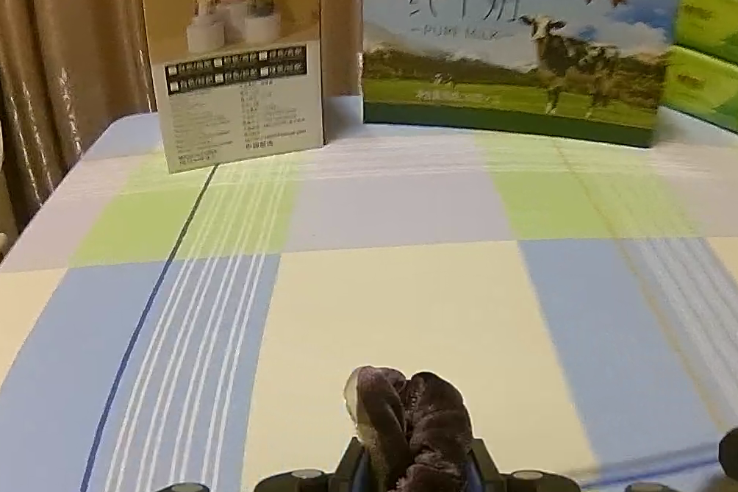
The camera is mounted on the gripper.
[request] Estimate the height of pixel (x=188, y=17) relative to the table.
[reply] 12.4 cm
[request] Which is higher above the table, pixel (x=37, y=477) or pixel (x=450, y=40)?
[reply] Pixel (x=450, y=40)
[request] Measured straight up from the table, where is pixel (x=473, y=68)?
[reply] 5.8 cm
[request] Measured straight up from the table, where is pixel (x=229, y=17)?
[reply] 11.9 cm
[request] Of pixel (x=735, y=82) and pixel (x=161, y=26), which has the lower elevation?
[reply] Pixel (x=735, y=82)
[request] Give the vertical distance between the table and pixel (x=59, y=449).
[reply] 0.0 cm
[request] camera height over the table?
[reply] 18.8 cm
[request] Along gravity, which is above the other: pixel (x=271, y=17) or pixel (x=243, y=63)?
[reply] Pixel (x=271, y=17)
